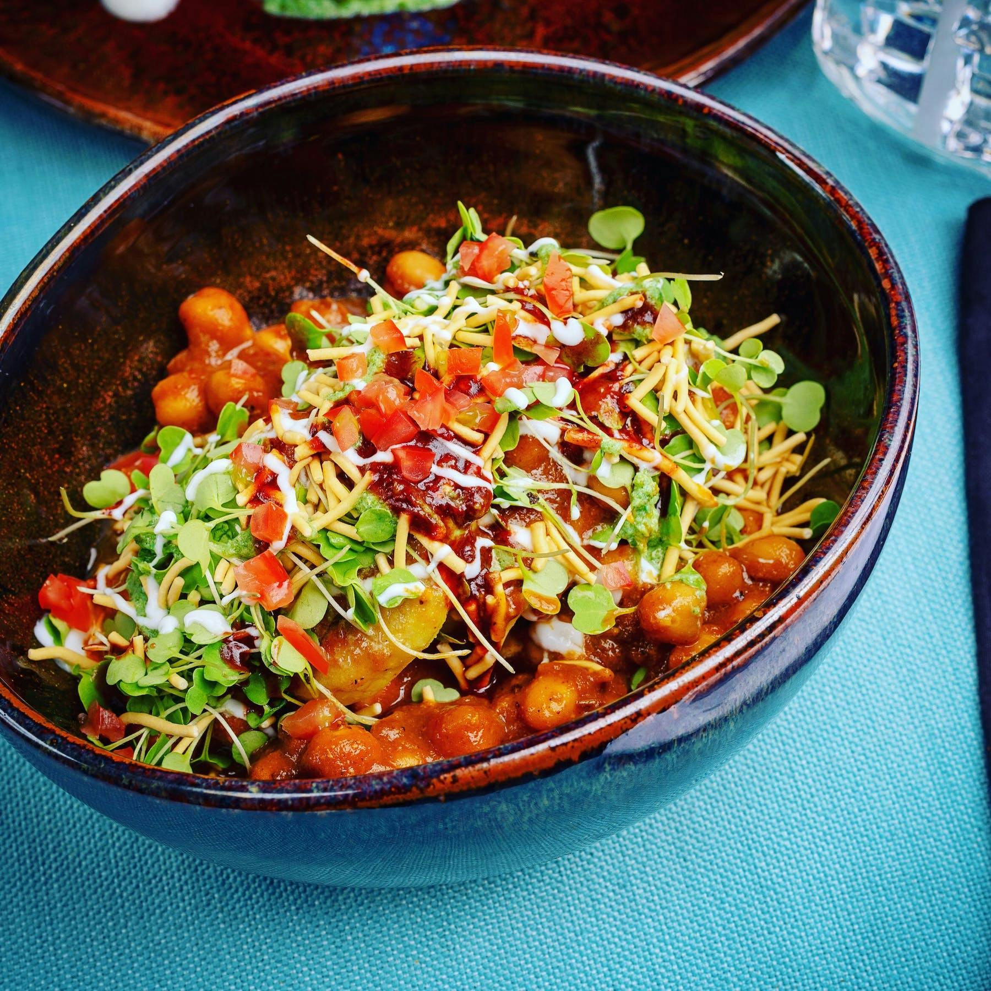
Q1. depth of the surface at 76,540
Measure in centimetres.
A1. 32.2 cm

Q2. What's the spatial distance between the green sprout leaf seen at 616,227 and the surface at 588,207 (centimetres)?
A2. 1.0 cm

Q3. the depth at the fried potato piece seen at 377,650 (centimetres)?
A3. 28.5 cm

